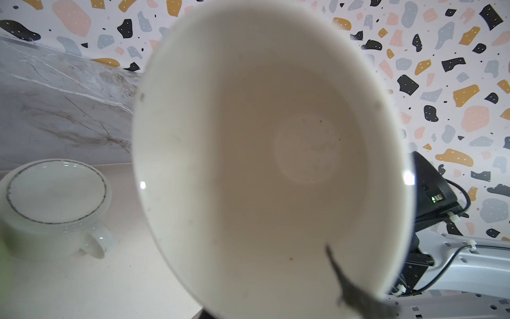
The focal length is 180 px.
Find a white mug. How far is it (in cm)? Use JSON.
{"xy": [55, 194], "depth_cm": 17.7}
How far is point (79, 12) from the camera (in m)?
0.356
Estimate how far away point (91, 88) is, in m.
0.362
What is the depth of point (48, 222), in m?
0.163
